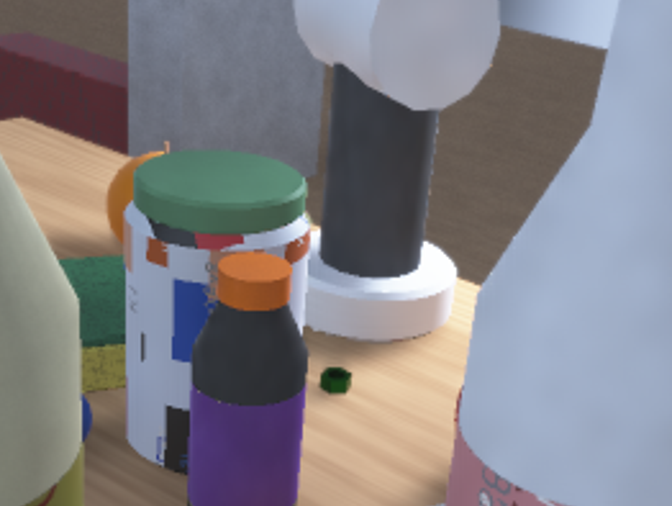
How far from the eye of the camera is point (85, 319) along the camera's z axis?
1.922 feet

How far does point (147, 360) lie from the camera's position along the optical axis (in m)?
0.496

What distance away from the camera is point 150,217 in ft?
1.552

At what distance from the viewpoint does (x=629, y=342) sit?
0.243 metres

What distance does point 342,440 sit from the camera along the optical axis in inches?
21.80
